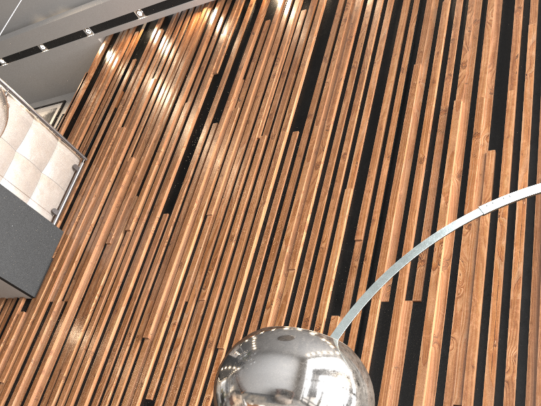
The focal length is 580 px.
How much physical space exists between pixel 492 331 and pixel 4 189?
3510 mm

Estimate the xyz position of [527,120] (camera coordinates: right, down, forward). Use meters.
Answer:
(1.39, -0.44, 3.24)

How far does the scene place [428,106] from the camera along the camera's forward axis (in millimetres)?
3644

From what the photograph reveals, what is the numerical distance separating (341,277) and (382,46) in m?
1.83

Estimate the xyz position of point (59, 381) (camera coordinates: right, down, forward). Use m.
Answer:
(-1.40, 1.18, 3.75)

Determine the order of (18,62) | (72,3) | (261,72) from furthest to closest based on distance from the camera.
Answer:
(18,62)
(72,3)
(261,72)

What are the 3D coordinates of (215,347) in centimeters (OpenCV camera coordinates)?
(-32, 84, 334)

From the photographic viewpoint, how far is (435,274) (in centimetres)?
292

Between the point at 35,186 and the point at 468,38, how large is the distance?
3.34 m

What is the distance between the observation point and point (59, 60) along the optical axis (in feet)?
22.8

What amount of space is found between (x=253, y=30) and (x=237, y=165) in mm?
1471

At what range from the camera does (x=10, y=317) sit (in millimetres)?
4456

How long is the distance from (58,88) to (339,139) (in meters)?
4.73

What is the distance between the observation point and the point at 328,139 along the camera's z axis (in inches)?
154

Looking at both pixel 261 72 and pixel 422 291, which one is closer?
pixel 422 291

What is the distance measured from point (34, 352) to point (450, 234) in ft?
9.62

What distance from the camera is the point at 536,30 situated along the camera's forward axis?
3.63m

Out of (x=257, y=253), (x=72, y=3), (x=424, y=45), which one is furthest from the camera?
(x=72, y=3)

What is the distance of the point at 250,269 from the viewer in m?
3.58

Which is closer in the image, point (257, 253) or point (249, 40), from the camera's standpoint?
point (257, 253)

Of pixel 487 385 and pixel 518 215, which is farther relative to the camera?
pixel 518 215

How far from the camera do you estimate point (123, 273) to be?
4105 mm

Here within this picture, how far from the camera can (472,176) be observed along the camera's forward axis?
3189 millimetres
